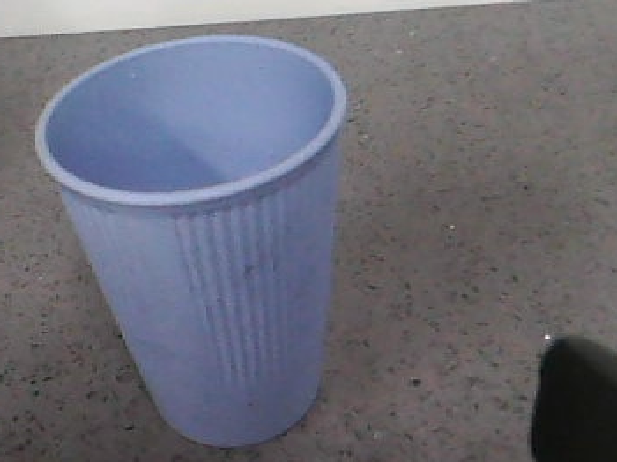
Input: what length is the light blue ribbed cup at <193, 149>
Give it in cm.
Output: Maybe 11.6 cm.
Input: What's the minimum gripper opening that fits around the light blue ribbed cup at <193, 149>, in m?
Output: Around 0.069 m across.
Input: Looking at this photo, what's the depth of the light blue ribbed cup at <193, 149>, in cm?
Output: The camera is 27.1 cm from the light blue ribbed cup at <193, 149>.
